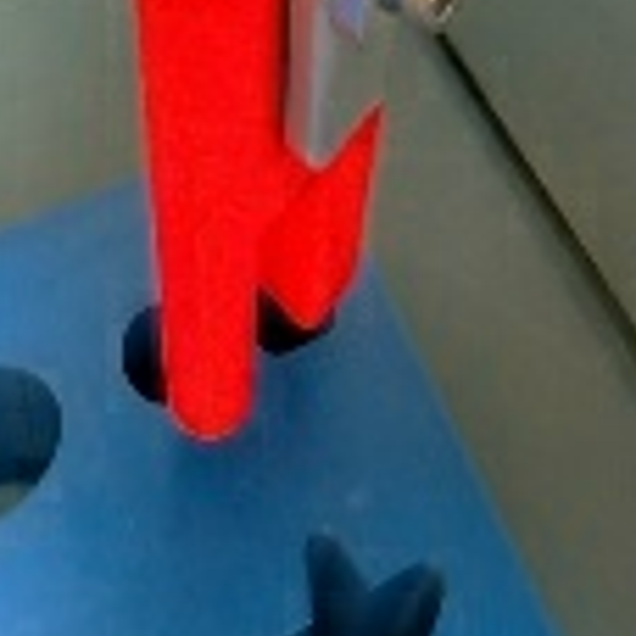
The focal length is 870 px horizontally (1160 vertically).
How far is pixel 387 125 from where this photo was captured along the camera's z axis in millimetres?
328

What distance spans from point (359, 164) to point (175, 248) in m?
0.046

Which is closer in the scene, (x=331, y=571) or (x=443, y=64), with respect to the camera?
(x=331, y=571)

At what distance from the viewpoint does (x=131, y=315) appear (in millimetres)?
219

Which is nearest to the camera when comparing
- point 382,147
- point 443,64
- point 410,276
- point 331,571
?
point 331,571

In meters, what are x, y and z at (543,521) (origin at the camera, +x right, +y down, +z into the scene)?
(0.066, 0.045, 0.269)

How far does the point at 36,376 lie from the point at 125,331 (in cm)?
2.3

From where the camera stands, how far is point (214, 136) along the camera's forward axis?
0.436 feet

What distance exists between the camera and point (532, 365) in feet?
0.960

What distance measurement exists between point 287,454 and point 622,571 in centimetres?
11.5

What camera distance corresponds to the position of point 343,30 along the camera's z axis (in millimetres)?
125

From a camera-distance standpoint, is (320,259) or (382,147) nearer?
(320,259)

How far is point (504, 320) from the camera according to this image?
0.980ft

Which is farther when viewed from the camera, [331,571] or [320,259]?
[331,571]

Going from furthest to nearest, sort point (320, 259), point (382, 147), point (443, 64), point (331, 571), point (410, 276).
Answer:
point (443, 64)
point (382, 147)
point (410, 276)
point (331, 571)
point (320, 259)

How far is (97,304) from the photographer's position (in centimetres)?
21.8

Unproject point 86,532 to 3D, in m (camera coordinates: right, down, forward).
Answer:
(-0.052, 0.036, 0.193)

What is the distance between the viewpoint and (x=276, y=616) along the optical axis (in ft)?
0.634

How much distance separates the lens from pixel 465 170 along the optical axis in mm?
325

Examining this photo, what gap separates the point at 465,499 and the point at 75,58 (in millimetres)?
197

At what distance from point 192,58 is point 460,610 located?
0.394ft

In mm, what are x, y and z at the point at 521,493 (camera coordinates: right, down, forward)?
(60, 39, 272)

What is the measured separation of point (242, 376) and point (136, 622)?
4.6 cm
